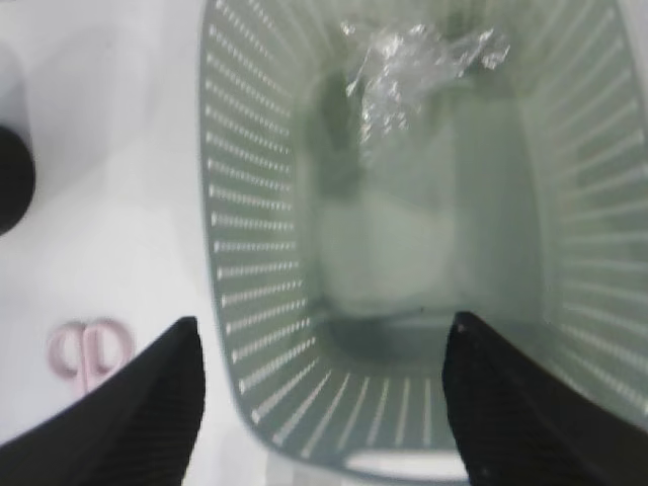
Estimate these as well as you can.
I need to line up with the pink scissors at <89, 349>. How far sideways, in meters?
0.137 m left

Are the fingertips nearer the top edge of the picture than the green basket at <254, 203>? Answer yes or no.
No

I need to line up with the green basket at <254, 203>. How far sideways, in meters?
0.030 m left

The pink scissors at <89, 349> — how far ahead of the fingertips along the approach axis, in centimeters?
14.7 cm

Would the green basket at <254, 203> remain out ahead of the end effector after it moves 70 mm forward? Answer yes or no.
Yes

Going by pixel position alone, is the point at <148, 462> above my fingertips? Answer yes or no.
No

